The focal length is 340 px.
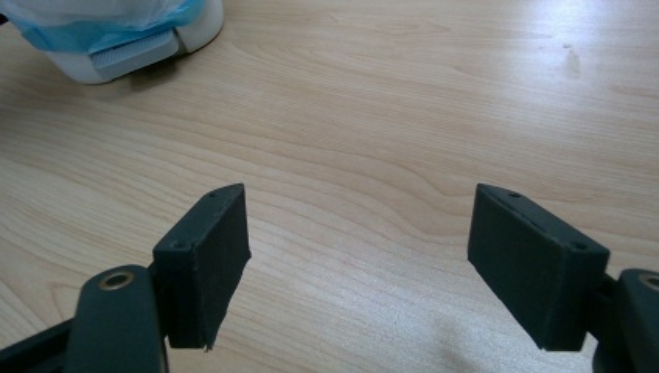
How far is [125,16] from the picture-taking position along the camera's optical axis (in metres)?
0.26

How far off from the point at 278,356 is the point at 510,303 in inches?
3.74

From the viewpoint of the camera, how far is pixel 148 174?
220 mm

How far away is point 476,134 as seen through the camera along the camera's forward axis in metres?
0.20

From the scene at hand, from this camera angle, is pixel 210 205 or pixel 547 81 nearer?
pixel 210 205

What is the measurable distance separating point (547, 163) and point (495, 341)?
99 mm

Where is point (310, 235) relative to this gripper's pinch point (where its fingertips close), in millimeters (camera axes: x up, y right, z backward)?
(-19, -18, -60)

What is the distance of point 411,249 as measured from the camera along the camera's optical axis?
159mm

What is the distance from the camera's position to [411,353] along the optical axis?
13.2 centimetres

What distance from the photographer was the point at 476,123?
20.2cm

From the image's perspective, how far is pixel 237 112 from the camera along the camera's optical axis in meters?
0.25

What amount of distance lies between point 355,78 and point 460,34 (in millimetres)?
93

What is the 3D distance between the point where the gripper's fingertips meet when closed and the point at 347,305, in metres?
0.06

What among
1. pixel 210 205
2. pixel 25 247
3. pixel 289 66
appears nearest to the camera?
pixel 210 205

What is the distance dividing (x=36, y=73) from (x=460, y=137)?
1.341 ft

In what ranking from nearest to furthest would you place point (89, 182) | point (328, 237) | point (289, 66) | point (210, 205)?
point (210, 205), point (328, 237), point (89, 182), point (289, 66)

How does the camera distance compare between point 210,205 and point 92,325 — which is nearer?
point 92,325

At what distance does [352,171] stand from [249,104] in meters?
0.10

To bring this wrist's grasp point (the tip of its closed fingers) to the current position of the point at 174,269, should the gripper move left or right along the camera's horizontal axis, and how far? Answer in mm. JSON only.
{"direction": "left", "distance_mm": 39}

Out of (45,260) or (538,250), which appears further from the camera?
(45,260)

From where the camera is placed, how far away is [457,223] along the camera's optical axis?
0.536 ft

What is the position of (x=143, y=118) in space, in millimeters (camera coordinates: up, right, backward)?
(52, -143, -261)

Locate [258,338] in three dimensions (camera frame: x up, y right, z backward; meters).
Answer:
(-0.065, -0.030, -0.145)

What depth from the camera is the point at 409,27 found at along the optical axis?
0.28 m

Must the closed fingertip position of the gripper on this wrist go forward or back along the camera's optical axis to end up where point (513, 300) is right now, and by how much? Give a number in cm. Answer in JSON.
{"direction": "back", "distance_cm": 2.9}

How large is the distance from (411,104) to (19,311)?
247 millimetres

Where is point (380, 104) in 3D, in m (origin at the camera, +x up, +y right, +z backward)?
(0.054, 0.034, -0.226)
